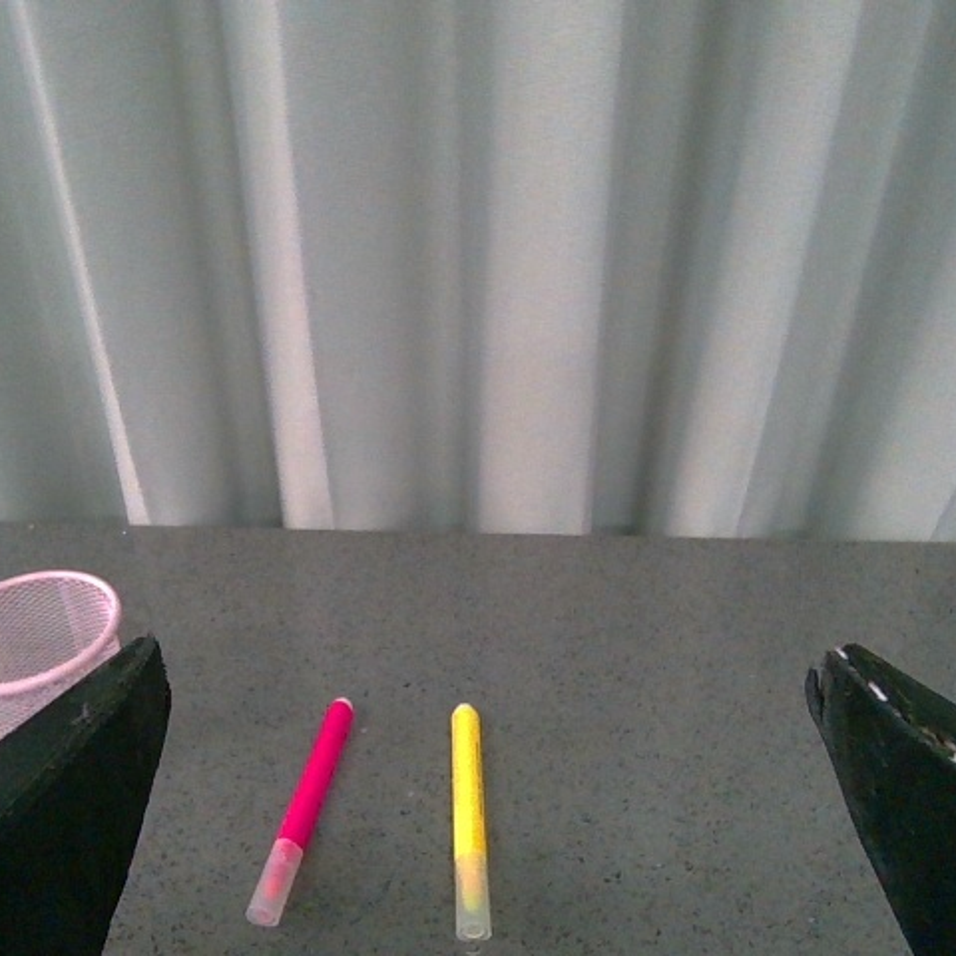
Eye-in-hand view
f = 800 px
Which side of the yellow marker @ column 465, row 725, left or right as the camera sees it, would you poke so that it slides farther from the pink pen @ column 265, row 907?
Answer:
left
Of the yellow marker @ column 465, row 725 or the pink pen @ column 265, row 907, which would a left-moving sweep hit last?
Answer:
the pink pen
